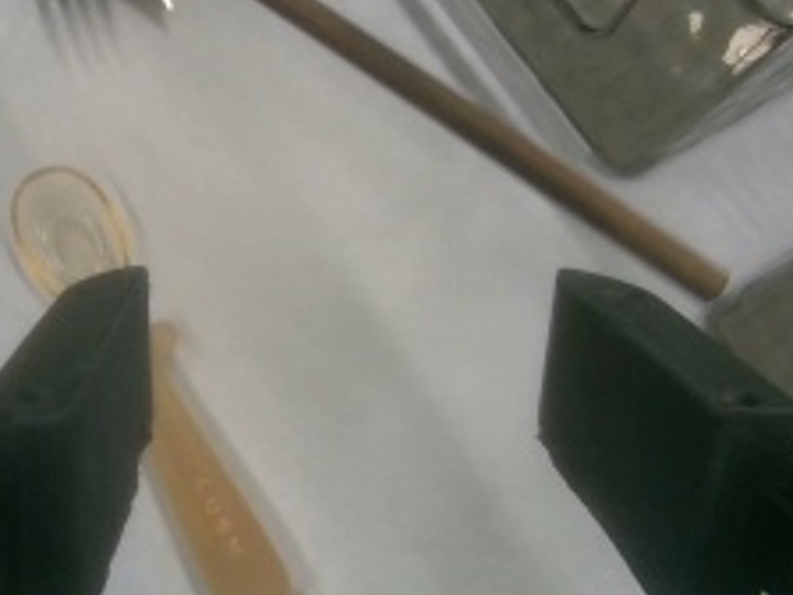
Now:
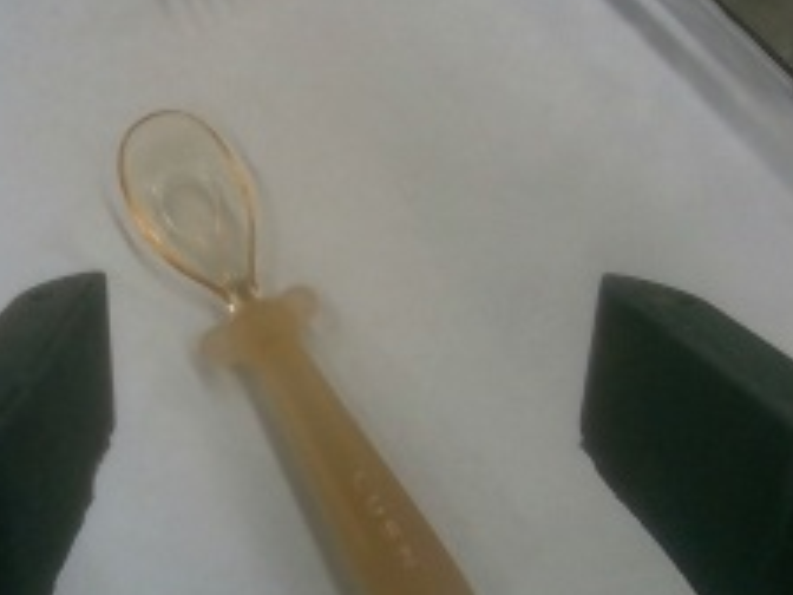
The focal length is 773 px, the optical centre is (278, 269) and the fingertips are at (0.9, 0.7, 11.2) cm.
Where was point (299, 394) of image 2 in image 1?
[158, 414]
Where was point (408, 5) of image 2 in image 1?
[277, 65]
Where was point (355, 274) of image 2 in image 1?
[215, 309]
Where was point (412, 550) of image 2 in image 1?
[239, 541]
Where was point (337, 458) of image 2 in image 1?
[185, 467]
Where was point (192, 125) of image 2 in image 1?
[79, 182]
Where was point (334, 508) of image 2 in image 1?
[181, 508]
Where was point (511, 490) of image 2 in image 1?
[329, 490]
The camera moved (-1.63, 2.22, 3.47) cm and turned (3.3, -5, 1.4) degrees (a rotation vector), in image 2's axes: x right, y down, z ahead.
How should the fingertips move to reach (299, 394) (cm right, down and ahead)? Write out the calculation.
Match in image 1: (158, 414)
Lens distortion: small
Without the rotation = (158, 414) rotated by (-3.3, 5, -1.4) degrees = (229, 461)
Shift in x = 229 - 299 = -70 px
Pixels from centre = 229 - 278 = -49 px
Depth = (focal length · move right - pixels from centre · move ahead) / shift = (773 · (-1.63) - (-49) · 3.47) / (-70) = (-1259.99 - (-170.03)) / (-70) = -1089.96 / (-70) = 15.6 cm
Right of the camera = (x - centre x) · depth / focal length = (299 - 278) · 15.6 / 773 = 0.4 cm
Down from the camera = (y - centre y) · depth / focal length = (394 - 269) · 15.6 / 773 = 2.5 cm
Offset = (right, down, depth) - fingertips = (0.4, 2.5, 15.6) - (0.9, 0.7, 11.2) = (-0.5, 1.8, 4.4) cm
Between the fingers? no
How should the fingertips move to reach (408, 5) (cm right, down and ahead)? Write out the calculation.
Match in image 1: (277, 65)
Lens distortion: small
Without the rotation = (277, 65) rotated by (-3.3, 5, -1.4) degrees = (340, 111)
Shift in y = 111 - 5 = 106 px
Pixels from centre = 111 - 269 = -158 px
Depth = (focal length · move down - pixels from centre · move ahead) / shift = (773 · 2.22 - (-158) · 3.47) / 106 = (1716.06 - (-548.26)) / 106 = 2264.32 / 106 = 21.4 cm
Right of the camera = (x - centre x) · depth / focal length = (408 - 278) · 21.4 / 773 = 3.6 cm
Down from the camera = (y - centre y) · depth / focal length = (5 - 269) · 21.4 / 773 = -7.3 cm
Offset = (right, down, depth) - fingertips = (3.6, -7.3, 21.4) - (0.9, 0.7, 11.2) = (2.7, -8.0, 10.2) cm
Between the fingers? no
